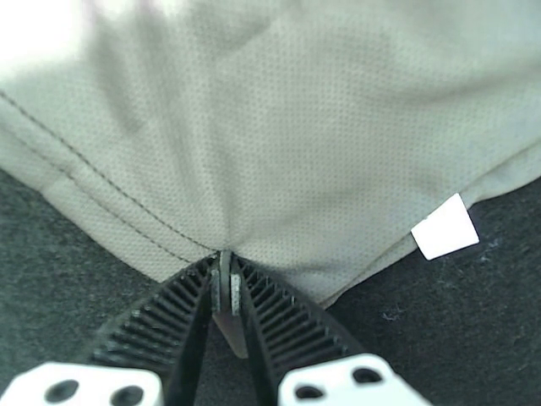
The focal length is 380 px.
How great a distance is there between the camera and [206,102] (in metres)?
0.127

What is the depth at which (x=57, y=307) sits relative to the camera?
0.148 metres

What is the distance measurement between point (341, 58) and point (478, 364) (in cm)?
13.0

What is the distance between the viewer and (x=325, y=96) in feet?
0.410

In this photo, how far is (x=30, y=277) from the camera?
142 mm

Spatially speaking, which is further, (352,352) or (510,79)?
(510,79)

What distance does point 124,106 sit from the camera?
0.412 feet

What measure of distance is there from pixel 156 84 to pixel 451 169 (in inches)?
3.96

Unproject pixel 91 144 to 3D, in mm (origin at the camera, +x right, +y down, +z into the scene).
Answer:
(-57, -18, 131)

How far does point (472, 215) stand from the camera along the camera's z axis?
0.129 metres

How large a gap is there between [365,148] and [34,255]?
123mm

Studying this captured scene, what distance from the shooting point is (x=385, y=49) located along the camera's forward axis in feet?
0.344

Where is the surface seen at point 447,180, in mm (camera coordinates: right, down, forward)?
(64, -6, 132)

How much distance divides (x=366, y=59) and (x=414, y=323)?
0.320ft

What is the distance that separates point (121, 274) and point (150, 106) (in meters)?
0.062

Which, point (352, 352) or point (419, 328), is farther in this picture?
point (419, 328)

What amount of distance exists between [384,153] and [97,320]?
0.124 metres

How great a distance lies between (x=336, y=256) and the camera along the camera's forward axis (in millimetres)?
143

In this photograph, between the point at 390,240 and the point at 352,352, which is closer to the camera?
the point at 352,352

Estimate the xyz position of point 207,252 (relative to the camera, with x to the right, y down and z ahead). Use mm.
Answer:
(-20, 20, 142)

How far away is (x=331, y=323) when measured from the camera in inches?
3.91
